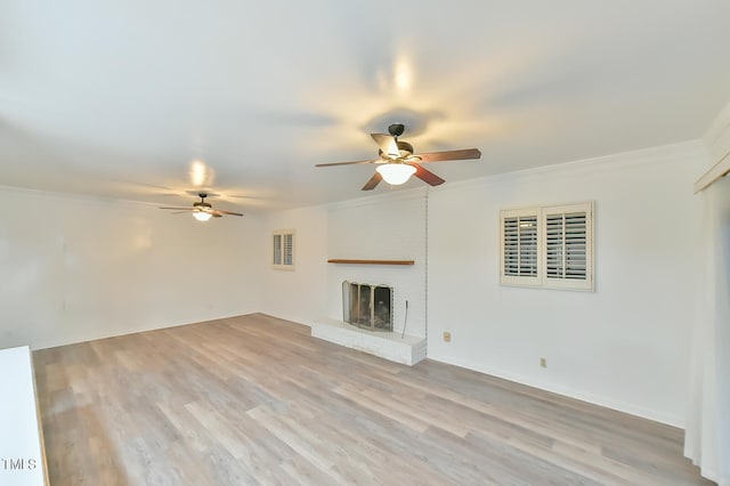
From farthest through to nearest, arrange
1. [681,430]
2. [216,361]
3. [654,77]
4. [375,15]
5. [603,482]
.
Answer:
[216,361] > [681,430] > [603,482] > [654,77] > [375,15]

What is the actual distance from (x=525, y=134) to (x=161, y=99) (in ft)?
8.54

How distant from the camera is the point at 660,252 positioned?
2.80 m

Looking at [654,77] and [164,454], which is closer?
[654,77]

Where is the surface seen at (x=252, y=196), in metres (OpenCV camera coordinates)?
(-1.88, -0.77, 5.17)

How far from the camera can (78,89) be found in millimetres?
1787

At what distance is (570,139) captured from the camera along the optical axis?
8.54 feet

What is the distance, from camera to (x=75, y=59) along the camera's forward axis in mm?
1513

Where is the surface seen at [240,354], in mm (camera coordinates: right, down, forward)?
(-1824, 1624, 4512)

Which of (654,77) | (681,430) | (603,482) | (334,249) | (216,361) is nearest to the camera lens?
(654,77)

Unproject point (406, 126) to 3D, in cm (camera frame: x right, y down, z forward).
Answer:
(31, -86, 227)

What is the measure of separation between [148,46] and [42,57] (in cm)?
57

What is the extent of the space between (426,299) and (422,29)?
366 centimetres

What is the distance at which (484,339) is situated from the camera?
3.87 m

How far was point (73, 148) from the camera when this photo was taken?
280 cm

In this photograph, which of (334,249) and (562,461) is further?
(334,249)

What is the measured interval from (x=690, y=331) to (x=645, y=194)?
125cm

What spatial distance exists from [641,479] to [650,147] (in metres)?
2.65

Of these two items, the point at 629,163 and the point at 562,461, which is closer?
the point at 562,461

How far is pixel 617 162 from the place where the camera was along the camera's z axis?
299 centimetres

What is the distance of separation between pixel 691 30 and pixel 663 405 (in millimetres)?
3076

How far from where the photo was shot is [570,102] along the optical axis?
1946 mm

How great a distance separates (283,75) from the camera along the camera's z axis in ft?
5.44
